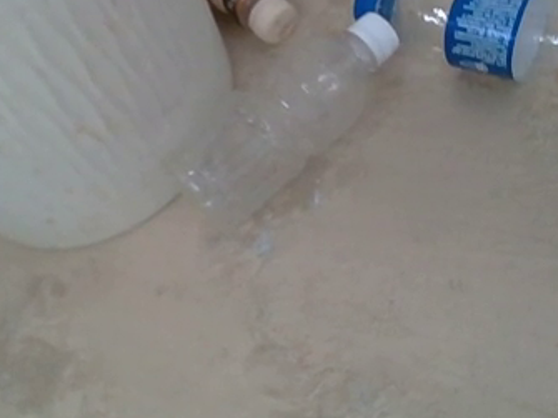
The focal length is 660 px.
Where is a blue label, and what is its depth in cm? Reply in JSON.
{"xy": [487, 12], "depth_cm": 37.1}
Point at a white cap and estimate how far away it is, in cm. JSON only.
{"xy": [372, 27], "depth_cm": 40.5}
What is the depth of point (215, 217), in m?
0.38
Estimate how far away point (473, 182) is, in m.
0.38
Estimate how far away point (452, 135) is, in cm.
40.1
